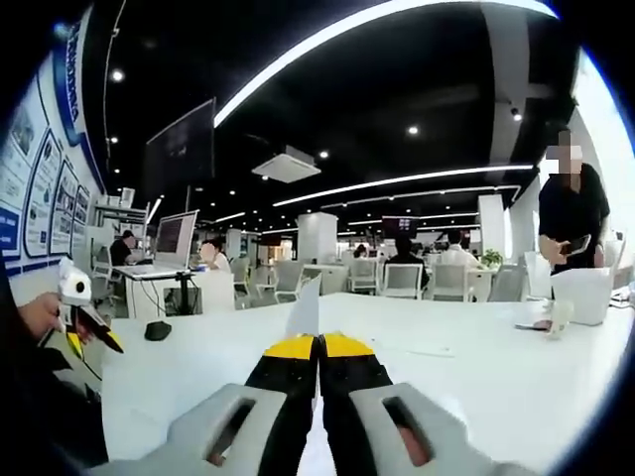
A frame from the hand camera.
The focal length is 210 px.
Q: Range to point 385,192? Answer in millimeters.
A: about 5004 millimeters
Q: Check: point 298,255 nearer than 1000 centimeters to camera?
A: yes
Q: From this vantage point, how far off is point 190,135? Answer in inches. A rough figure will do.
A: about 27 inches
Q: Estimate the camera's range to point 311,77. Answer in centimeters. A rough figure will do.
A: about 187 centimeters
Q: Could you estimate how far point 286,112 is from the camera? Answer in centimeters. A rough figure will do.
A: about 248 centimeters
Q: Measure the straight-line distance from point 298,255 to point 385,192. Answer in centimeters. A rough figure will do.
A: about 279 centimeters
